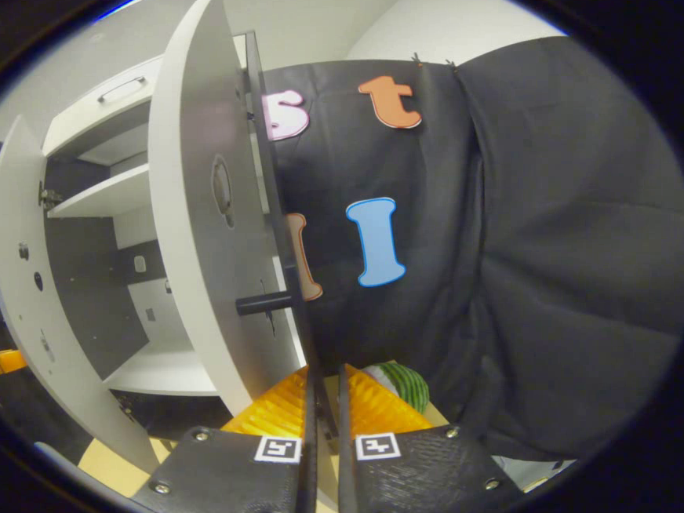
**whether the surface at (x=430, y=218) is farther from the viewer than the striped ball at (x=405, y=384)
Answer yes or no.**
Yes

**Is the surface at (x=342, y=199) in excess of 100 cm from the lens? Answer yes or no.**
No

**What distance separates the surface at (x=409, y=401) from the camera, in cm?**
39

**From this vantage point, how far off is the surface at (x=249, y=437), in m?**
0.06

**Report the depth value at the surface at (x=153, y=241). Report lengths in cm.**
45

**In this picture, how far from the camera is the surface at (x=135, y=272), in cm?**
43

